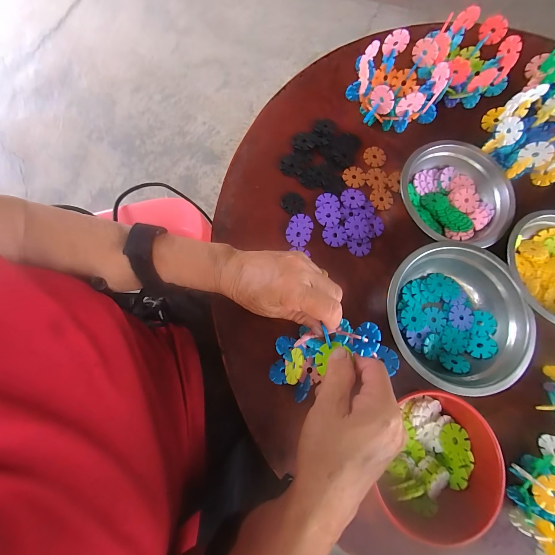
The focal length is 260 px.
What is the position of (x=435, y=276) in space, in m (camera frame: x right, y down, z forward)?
(0.205, -0.001, 0.343)

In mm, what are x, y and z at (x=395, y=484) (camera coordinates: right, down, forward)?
(115, 203, 260)

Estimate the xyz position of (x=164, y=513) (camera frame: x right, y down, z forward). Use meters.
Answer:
(-0.083, 0.175, 0.196)

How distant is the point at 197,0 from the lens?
111.7cm

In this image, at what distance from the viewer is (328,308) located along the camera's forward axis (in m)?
0.21

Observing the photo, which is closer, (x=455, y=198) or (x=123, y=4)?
(x=455, y=198)

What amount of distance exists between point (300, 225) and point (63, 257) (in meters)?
0.26

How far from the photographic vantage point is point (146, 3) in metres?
1.12

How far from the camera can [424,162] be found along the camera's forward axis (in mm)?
358

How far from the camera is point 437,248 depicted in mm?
312

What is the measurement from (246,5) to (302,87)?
109.7 centimetres

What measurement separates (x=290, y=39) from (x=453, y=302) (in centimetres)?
127.6

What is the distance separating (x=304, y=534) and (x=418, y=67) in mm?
516

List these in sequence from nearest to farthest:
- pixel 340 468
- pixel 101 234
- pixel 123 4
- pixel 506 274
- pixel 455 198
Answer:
pixel 340 468 < pixel 101 234 < pixel 506 274 < pixel 455 198 < pixel 123 4

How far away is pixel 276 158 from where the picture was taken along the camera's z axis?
37.7cm

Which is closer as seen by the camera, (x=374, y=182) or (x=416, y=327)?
(x=416, y=327)

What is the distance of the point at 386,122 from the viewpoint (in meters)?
0.37

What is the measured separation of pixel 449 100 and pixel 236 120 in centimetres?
76.9

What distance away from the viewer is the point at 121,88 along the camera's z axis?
40.32 inches

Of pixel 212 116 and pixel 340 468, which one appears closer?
pixel 340 468

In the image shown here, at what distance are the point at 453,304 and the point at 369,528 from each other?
0.922ft

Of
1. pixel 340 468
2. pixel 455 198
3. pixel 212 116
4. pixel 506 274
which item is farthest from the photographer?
pixel 212 116

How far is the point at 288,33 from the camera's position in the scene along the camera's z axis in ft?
3.57
